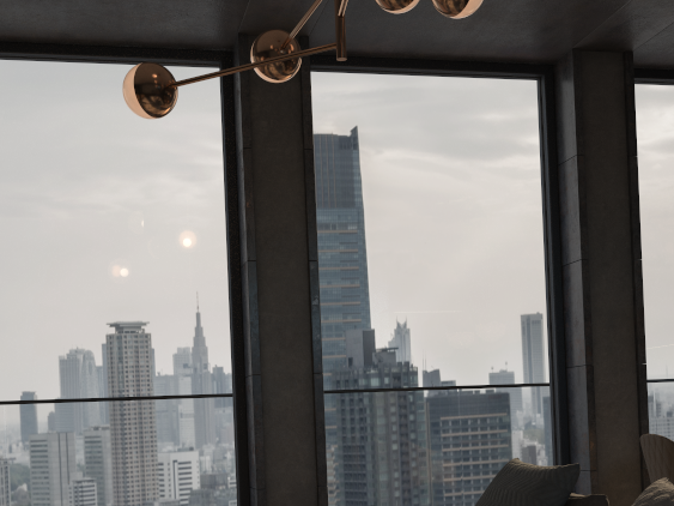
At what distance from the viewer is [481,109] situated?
6399mm

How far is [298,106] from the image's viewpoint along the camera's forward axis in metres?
5.86

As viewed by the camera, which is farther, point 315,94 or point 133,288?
point 315,94

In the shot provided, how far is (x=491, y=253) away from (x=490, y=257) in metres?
0.02

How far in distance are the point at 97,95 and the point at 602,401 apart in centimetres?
327

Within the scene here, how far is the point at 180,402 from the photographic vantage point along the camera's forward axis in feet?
18.8

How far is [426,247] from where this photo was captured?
6185mm

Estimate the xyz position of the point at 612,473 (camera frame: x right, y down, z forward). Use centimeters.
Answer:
(158, 125, 593)

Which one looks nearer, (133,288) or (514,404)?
(133,288)

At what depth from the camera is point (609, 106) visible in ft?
20.6

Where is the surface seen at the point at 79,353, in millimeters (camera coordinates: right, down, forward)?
(-1375, 533, 5647)

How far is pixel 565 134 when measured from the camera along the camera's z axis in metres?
6.31

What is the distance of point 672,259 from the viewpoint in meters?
6.53

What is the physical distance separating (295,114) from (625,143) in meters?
1.94

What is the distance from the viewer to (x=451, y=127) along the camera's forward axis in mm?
6339

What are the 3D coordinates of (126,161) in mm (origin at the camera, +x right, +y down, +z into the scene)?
(-1139, -485, 5879)

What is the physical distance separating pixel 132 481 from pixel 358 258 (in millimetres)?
1775

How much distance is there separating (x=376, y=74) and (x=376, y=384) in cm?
177

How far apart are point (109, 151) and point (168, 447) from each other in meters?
1.63

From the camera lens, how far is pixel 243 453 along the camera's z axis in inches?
225
